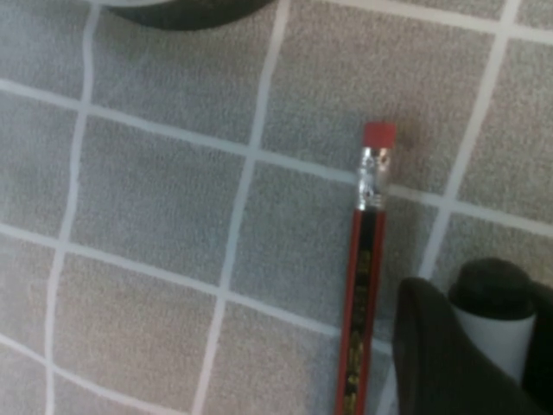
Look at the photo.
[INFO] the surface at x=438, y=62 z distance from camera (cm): 11.8
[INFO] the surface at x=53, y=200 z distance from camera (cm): 15.6
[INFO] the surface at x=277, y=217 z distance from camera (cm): 13.7
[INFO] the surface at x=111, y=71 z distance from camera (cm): 14.2
